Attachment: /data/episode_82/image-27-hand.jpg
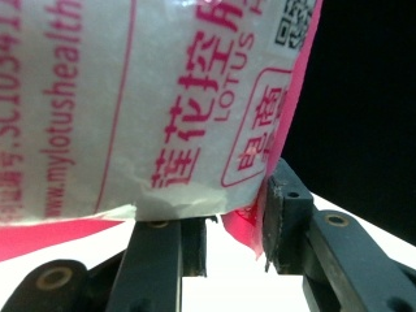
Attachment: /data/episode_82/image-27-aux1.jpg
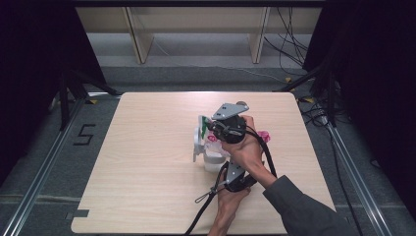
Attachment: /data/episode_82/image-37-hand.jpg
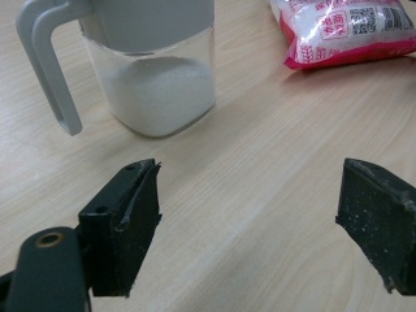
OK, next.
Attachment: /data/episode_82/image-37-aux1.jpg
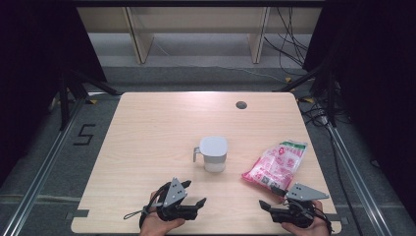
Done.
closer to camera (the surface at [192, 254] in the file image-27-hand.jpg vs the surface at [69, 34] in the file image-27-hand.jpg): the surface at [69, 34] in the file image-27-hand.jpg
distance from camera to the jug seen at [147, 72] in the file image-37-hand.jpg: 16.4cm
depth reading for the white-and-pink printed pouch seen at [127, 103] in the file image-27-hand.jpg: 5.2cm
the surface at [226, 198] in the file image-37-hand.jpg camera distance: 17.0cm
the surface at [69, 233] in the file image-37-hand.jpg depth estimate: 6.9cm
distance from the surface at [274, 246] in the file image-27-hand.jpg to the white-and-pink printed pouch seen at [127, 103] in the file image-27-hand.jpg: 5.6cm
